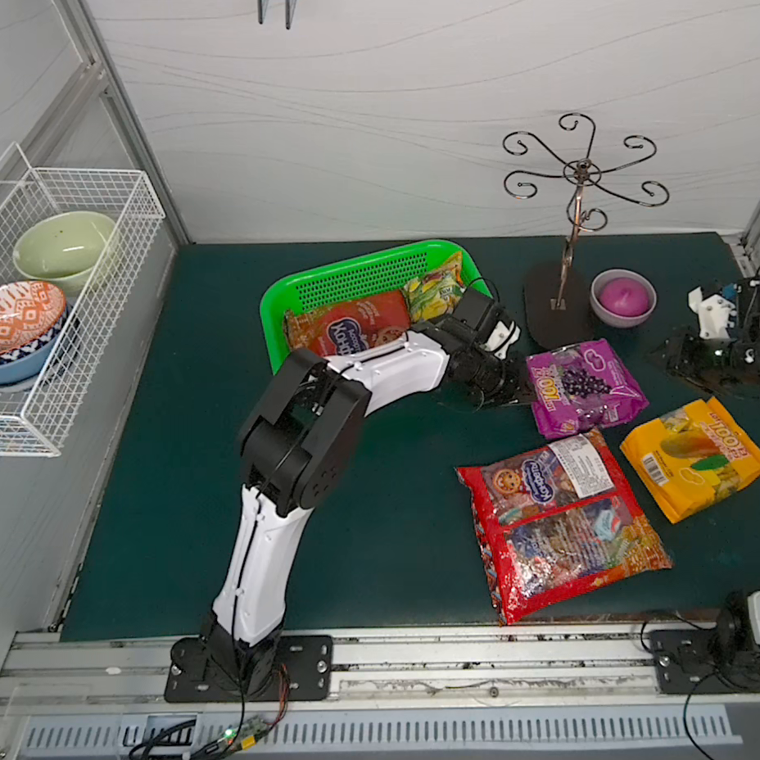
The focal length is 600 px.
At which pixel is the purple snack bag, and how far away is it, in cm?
(582, 389), 95.8 cm
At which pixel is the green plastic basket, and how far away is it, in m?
(386, 273), 1.108 m
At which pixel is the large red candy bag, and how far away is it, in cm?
(556, 522), 82.7 cm
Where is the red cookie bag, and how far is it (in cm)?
(326, 329), 102.1 cm
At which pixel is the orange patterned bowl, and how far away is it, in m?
(0, 318), 0.650 m
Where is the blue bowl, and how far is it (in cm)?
(25, 362), 58.3 cm
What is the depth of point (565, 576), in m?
0.801
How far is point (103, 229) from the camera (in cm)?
72.6
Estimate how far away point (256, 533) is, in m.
0.584
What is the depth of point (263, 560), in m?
0.592
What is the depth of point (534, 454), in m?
0.903
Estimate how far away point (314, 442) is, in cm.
54.4
